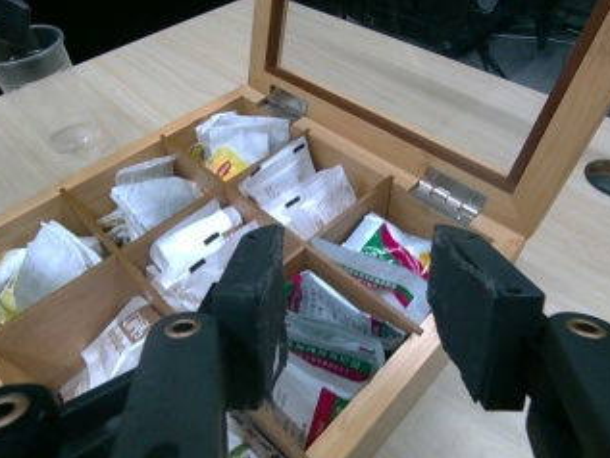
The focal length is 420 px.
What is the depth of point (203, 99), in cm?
44.5
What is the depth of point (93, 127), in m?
0.40
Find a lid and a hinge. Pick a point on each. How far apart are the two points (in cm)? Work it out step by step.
Lid: at (391, 93), depth ≈ 25.2 cm
Hinge: at (445, 195), depth ≈ 23.5 cm
Difference across the image ≈ 6.9 cm
Depth difference = 25.2 - 23.5 = 1.7 cm
Distance = sqrt(difference across the image^2 + depth difference^2) = sqrt(6.9^2 + 1.7^2) = 7.1 cm
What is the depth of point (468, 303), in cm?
7.6
